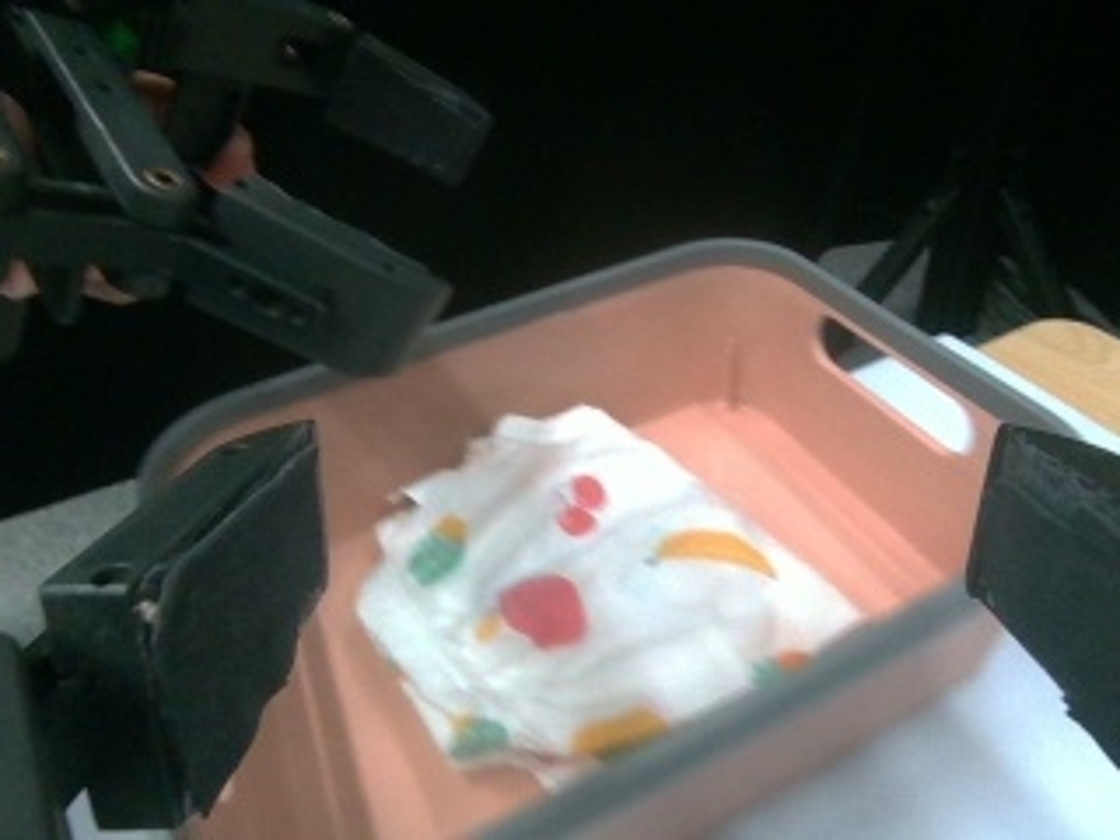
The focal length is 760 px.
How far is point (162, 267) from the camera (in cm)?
11.8
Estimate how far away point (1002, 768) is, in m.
0.241
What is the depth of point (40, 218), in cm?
10.5
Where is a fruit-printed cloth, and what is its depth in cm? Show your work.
Pixel: (582, 603)
Edges: (421, 706), (712, 499)
Span in the image = √((712 − 421)² + (706 − 499)²) = 357 px
True span ≈ 13.5 cm
Distance = focal length × true span / span in the image = 760 × 13.5 / 357 = 28.7 cm
